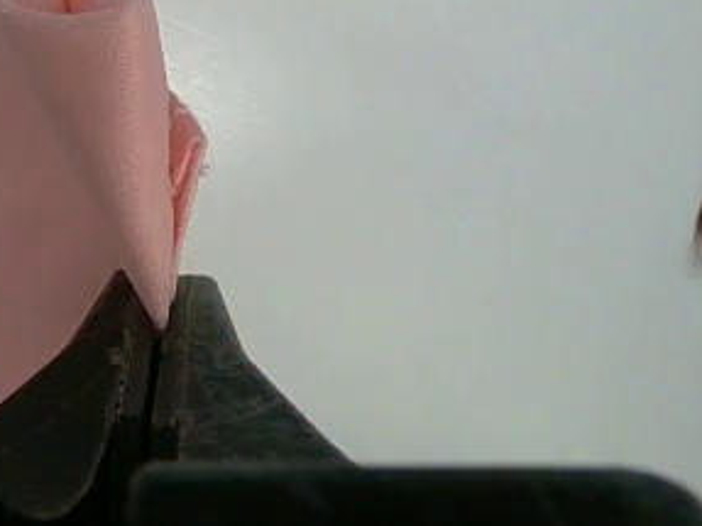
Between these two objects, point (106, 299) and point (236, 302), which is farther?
point (236, 302)

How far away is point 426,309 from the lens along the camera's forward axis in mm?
487

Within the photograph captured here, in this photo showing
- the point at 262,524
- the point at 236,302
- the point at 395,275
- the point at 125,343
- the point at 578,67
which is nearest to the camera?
the point at 262,524

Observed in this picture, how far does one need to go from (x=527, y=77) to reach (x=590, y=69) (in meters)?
0.052

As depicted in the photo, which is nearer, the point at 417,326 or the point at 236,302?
the point at 236,302

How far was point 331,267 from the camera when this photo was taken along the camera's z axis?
43.7 centimetres

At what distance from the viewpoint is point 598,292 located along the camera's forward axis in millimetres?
586

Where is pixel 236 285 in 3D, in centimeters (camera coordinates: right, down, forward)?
(-4.9, 0.9, 40.2)

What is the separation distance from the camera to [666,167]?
60.0 centimetres

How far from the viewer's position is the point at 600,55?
0.529 m

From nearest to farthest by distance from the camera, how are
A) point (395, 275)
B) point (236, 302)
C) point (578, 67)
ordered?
point (236, 302), point (395, 275), point (578, 67)

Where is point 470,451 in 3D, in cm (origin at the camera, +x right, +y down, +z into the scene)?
(6.2, 10.1, 54.3)

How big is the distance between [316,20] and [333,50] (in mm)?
16

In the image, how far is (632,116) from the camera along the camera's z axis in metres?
0.563

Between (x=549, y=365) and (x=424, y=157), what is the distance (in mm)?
174

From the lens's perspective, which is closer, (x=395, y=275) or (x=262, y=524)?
(x=262, y=524)

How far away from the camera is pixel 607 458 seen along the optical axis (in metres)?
0.643

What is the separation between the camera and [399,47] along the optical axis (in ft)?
1.408

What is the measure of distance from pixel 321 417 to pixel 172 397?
0.370 metres

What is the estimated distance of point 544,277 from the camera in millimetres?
547

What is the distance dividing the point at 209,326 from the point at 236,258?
0.286 metres

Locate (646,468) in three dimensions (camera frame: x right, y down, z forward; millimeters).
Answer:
(192, 134, 680)

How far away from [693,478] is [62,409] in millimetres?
704
